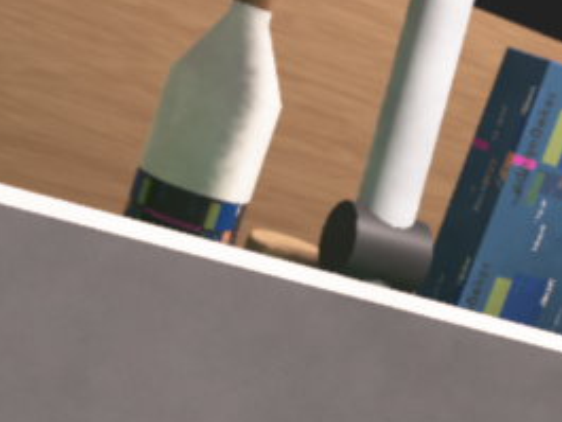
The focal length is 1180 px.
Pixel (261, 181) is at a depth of 55.3 inches.
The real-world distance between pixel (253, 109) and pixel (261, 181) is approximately 20.5 inches.
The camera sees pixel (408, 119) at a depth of 29.6 inches.
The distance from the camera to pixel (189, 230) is 35.1 inches.
